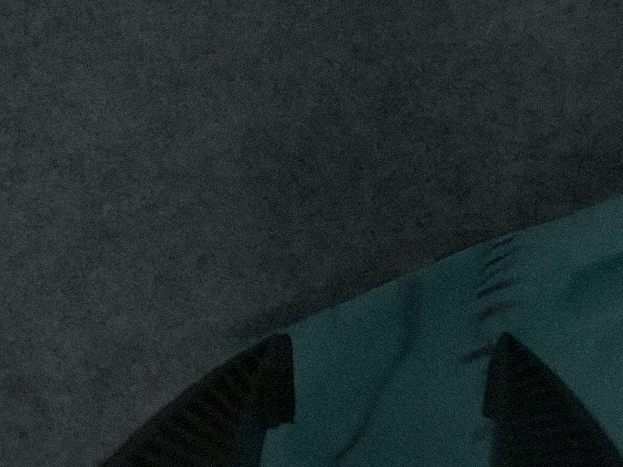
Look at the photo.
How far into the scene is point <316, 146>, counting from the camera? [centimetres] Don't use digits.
Nineteen centimetres.
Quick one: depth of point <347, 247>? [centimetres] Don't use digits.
Eighteen centimetres.
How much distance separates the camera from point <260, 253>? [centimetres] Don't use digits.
Nineteen centimetres.
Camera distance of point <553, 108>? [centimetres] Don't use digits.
Eighteen centimetres.
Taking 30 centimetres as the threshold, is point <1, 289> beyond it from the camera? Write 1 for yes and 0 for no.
0
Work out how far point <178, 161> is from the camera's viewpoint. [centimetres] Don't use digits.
Nineteen centimetres.
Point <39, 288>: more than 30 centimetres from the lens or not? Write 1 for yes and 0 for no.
0
